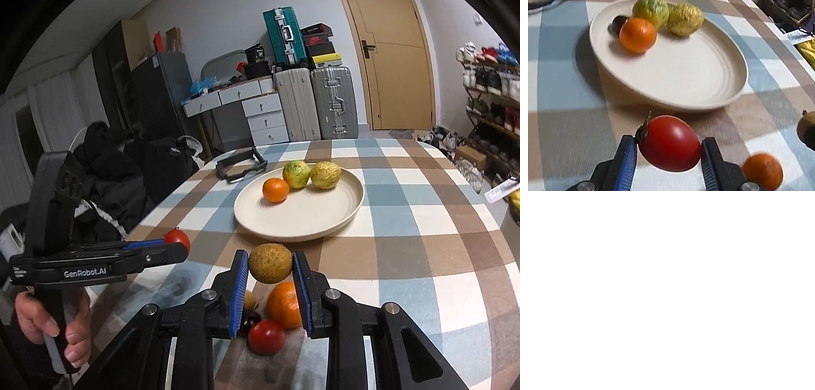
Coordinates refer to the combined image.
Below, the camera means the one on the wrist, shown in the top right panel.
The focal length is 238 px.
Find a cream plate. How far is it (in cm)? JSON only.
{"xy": [698, 87], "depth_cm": 33.2}
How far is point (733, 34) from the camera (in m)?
0.496
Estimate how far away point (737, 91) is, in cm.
32.1
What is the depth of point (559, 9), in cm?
36.0
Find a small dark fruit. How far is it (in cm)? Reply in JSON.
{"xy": [619, 24], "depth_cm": 34.2}
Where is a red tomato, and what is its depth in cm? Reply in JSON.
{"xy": [670, 143], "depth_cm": 11.6}
